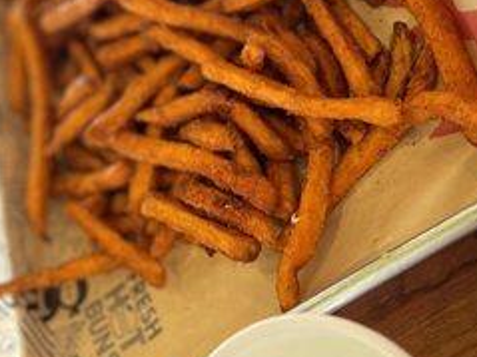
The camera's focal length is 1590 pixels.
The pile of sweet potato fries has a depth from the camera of 22.3 in.
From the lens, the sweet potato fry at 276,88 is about 21.0 in away.
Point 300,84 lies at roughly 21.3 in from the camera.
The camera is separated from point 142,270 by 22.6 in.
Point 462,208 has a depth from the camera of 20.0 in.
